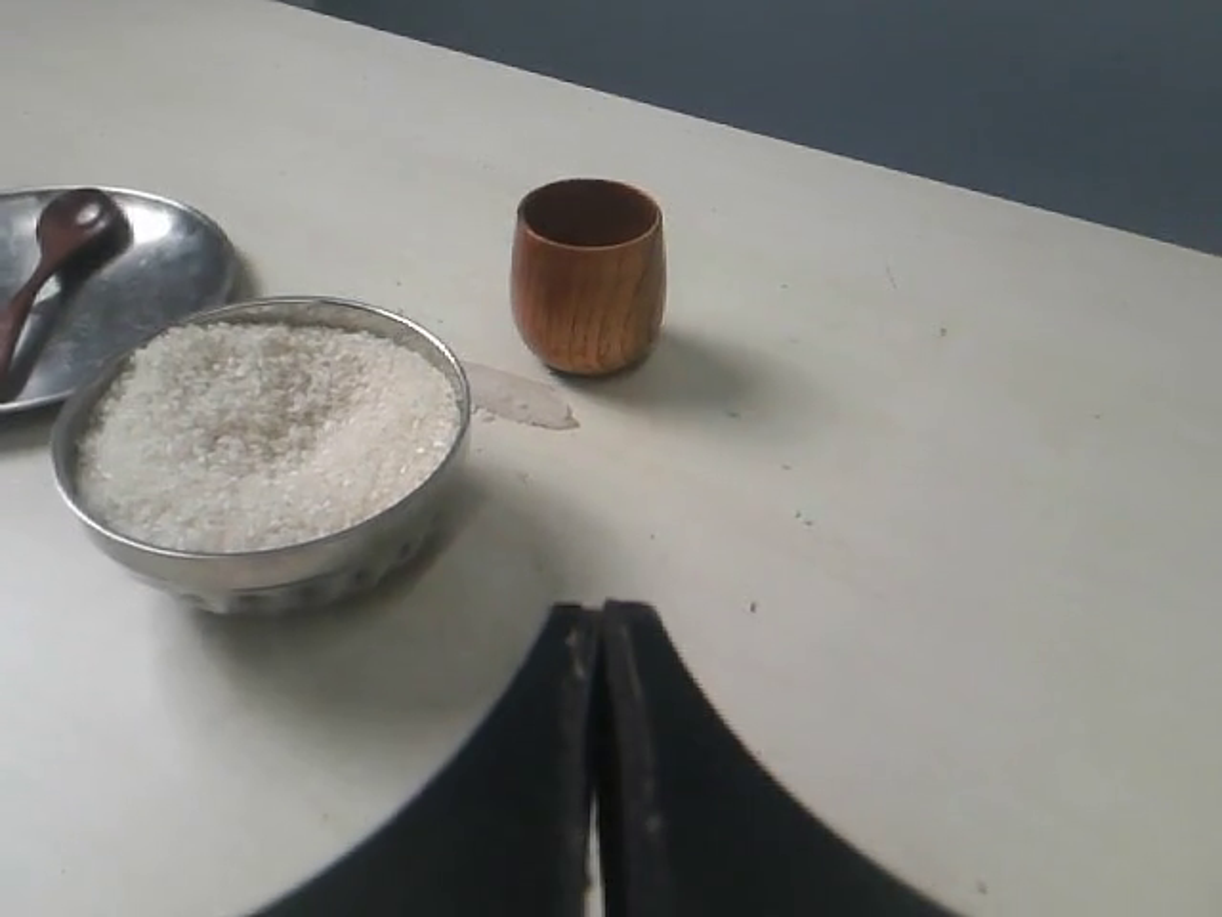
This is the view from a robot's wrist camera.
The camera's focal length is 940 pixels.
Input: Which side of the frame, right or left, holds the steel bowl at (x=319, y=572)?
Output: left
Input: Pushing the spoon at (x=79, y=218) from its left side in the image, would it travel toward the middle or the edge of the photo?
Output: the middle
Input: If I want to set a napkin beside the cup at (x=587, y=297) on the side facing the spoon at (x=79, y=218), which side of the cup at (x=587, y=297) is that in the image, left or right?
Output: left
